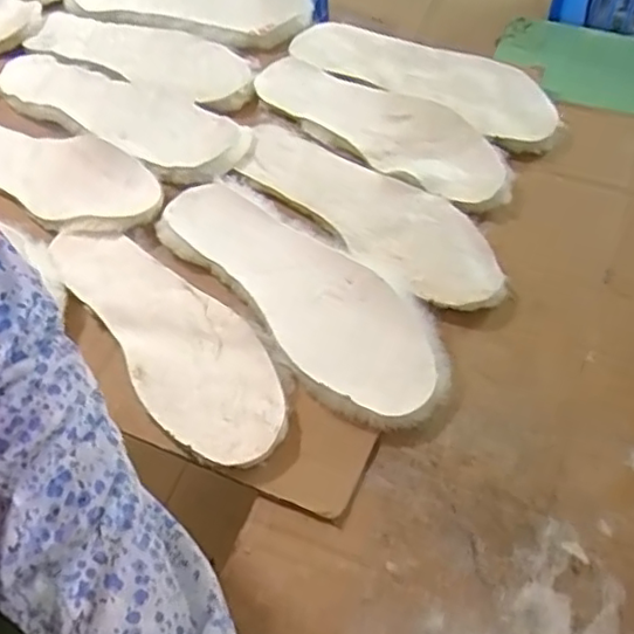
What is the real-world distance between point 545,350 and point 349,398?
0.162m

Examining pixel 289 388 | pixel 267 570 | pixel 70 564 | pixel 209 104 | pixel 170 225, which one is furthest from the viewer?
pixel 209 104

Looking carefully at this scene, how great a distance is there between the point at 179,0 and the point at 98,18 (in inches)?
3.66

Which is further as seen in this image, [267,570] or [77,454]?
[267,570]

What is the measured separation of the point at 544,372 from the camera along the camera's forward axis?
0.532m

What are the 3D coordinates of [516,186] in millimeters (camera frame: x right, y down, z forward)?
(173, -113, 616)

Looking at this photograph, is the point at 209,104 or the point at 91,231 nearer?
the point at 91,231

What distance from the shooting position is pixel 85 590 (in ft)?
1.048

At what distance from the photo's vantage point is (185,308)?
56.3 cm

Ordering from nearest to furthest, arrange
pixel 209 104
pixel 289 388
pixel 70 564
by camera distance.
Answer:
pixel 70 564 → pixel 289 388 → pixel 209 104

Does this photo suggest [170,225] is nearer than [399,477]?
No

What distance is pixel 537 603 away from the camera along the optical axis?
1.416 feet

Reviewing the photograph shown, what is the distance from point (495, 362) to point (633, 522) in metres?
0.145

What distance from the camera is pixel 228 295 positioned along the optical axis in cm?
57.6

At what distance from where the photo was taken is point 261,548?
0.478 m

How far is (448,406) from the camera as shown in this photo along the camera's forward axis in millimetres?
513

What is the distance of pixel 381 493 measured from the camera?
0.485m

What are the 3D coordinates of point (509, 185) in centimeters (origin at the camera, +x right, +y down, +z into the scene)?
(16.5, -11.3, 60.8)

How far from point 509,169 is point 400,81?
152 millimetres

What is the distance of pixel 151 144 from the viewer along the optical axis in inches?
26.09

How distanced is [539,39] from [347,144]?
0.275 meters

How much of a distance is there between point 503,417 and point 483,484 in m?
0.056

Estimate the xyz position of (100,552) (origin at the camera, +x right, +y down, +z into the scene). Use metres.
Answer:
(-0.098, 0.107, 0.323)
